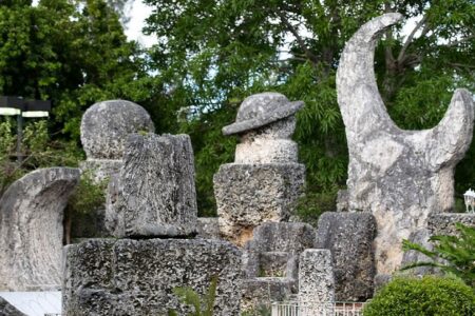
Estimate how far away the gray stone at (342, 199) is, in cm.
2062.5
